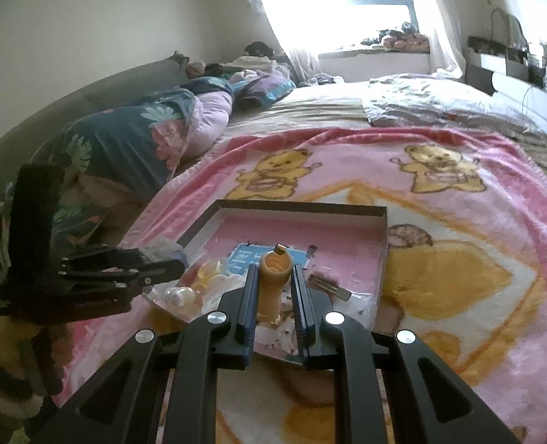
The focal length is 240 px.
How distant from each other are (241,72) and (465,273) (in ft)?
6.83

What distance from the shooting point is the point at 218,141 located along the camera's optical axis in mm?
892

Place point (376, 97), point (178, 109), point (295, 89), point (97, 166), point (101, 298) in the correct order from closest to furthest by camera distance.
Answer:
point (101, 298)
point (97, 166)
point (178, 109)
point (376, 97)
point (295, 89)

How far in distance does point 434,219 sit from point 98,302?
0.40m

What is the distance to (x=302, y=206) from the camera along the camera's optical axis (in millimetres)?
362

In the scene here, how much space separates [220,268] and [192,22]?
2872 millimetres

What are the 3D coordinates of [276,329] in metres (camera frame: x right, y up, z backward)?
(0.003, -0.107, -0.217)

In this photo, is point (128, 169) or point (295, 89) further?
point (295, 89)

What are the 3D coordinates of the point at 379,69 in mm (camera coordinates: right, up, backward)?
(1174, 1664, -2001)

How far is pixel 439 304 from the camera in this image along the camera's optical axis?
0.20m

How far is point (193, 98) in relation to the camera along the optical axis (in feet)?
2.24

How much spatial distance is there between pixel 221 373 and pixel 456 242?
1.111ft

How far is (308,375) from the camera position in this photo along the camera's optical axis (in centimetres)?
19.5

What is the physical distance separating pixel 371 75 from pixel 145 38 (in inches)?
92.25

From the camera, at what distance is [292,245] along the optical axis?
1.122ft

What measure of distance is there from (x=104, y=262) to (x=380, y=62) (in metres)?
2.84

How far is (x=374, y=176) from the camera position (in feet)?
1.39

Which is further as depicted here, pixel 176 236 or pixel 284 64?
pixel 284 64

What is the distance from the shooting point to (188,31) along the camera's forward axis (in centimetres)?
180.7

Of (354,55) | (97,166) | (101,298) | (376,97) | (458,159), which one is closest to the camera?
(101,298)

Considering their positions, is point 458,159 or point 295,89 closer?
point 458,159

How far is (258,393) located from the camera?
0.620 feet

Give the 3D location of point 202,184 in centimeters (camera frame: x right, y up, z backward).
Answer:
(-19.0, 9.9, -60.1)
